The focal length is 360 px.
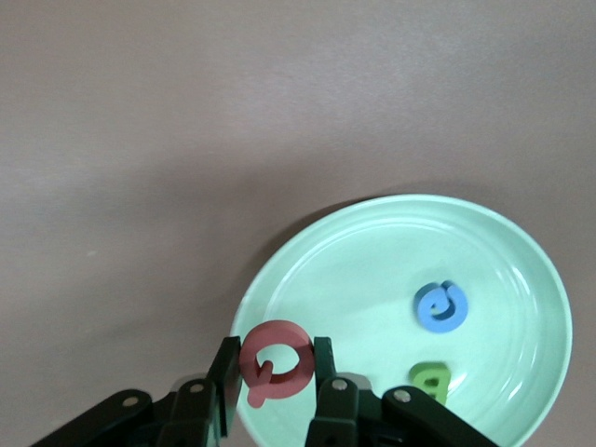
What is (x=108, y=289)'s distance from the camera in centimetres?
22.0

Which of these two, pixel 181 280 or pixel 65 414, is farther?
pixel 65 414

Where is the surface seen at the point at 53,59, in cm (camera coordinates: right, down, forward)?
(-13.0, -8.8, 18.9)

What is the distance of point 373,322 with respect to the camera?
0.739 feet

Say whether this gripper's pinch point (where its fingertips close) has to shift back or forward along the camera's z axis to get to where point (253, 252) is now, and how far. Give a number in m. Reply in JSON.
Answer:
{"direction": "forward", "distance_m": 0.052}

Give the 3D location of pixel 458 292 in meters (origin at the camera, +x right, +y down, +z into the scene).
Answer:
(0.095, 0.041, 0.214)

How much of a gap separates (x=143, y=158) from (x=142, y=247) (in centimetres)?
5.2

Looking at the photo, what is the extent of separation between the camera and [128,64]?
0.190m

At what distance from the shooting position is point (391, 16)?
0.187m

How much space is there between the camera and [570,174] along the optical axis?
0.208 m

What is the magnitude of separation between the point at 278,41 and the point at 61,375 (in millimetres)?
247

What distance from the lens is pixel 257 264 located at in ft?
0.714

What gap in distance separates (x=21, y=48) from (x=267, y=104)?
0.131 m

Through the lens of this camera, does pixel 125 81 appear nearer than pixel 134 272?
Yes

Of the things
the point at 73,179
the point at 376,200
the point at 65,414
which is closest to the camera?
the point at 376,200

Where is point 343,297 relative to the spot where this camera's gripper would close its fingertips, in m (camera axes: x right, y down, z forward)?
(0.037, -0.015, 0.057)

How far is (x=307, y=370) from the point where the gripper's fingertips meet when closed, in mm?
21

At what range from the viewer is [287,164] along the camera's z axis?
0.669ft

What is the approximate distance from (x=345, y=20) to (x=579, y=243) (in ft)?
0.630

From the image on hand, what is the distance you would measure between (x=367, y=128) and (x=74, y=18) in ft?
0.535

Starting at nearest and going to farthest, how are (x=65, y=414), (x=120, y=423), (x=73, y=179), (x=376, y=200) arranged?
1. (x=120, y=423)
2. (x=376, y=200)
3. (x=73, y=179)
4. (x=65, y=414)

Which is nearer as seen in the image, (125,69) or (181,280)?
(125,69)

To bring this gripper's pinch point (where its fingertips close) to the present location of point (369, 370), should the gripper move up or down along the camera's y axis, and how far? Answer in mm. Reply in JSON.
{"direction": "down", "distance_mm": 34}

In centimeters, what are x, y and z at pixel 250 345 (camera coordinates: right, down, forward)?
(-2.0, 4.9, 14.6)

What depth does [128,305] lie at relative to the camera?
223 millimetres

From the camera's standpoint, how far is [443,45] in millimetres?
190

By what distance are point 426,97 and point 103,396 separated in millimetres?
275
